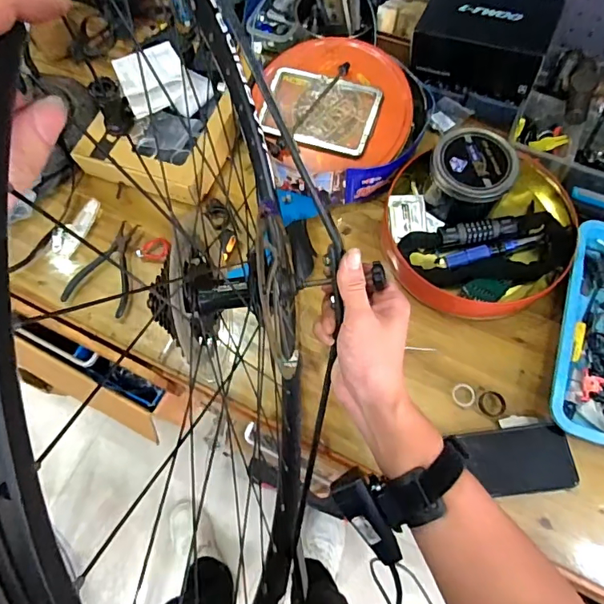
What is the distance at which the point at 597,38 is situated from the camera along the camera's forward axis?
2.450 ft

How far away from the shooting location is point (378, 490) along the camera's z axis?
0.386 metres

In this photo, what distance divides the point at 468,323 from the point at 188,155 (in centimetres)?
52.6

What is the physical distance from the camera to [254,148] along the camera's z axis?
2.000ft

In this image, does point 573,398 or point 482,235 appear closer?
point 573,398

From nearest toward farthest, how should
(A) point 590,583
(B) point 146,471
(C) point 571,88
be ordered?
(A) point 590,583 → (C) point 571,88 → (B) point 146,471

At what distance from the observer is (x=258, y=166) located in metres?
0.628

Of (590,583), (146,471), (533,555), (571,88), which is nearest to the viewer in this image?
(533,555)

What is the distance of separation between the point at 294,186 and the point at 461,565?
1.852 feet

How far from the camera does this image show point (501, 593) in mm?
332

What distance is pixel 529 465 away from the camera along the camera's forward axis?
625 mm

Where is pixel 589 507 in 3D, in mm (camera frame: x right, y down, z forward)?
(369, 260, 626)

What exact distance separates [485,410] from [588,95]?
0.512m

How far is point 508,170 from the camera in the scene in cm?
67.3

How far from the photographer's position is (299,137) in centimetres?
73.2

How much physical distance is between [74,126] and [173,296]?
64.3 centimetres

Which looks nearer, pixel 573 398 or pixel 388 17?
pixel 573 398

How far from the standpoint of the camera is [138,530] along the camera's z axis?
1.386 metres

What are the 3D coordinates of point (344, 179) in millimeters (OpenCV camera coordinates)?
(66, -195, 716)

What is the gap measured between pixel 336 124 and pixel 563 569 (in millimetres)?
693

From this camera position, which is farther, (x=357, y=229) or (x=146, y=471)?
(x=146, y=471)

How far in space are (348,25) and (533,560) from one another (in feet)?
2.655

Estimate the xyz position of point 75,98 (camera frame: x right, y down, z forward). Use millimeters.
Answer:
(-421, -383, 839)
